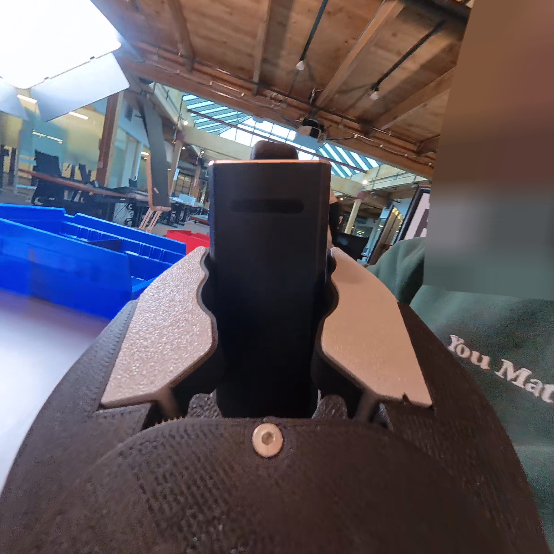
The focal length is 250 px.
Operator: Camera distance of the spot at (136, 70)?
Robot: 4.30 m or so.
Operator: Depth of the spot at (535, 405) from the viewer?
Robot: 0.20 m, roughly.
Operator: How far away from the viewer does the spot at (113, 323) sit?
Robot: Close to 0.08 m.
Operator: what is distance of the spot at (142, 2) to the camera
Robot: The spot at (142, 2) sits about 3.39 m away.
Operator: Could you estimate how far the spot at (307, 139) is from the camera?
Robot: I'd estimate 4.67 m.
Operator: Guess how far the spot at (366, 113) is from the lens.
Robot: Roughly 4.79 m from the viewpoint.
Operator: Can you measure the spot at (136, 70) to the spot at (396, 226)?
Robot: Roughly 5.63 m.
